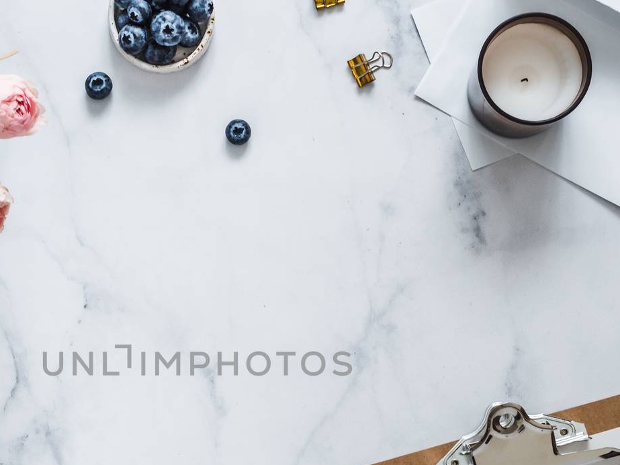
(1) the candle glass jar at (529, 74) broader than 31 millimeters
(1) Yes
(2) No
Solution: (1) Yes
